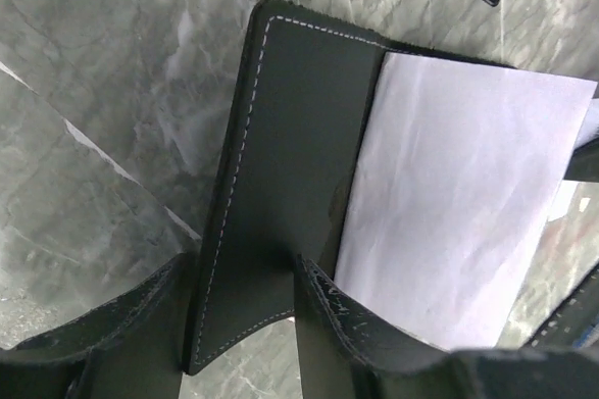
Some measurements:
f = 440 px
Is the card holder at [311, 56] less than 100 mm away from the gripper tips or not?
Answer: Yes
